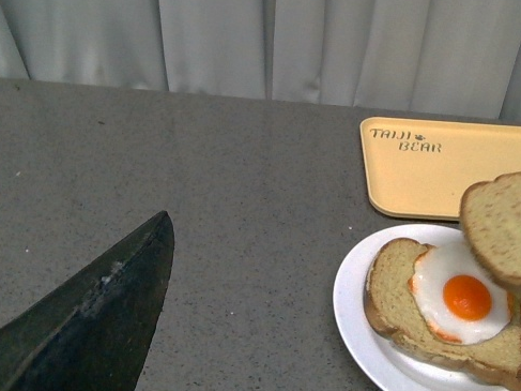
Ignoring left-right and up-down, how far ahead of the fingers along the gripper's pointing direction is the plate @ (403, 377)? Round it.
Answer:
12 cm
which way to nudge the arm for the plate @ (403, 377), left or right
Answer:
Right
